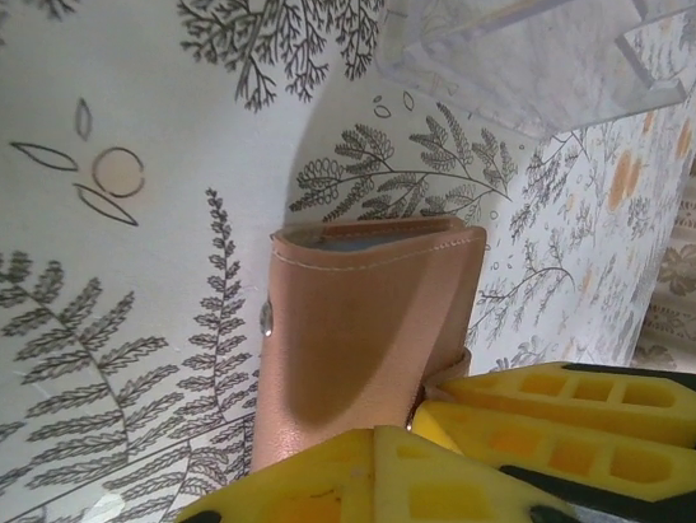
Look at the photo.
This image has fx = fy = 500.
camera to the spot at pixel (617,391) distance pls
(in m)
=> 0.114 metres
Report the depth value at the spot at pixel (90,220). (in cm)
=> 7.2 centimetres
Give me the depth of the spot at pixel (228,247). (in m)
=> 0.091 metres
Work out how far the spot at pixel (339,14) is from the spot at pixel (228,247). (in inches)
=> 2.0 inches
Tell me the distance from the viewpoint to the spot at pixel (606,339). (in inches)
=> 16.9 inches
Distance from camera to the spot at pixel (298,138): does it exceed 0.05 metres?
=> yes
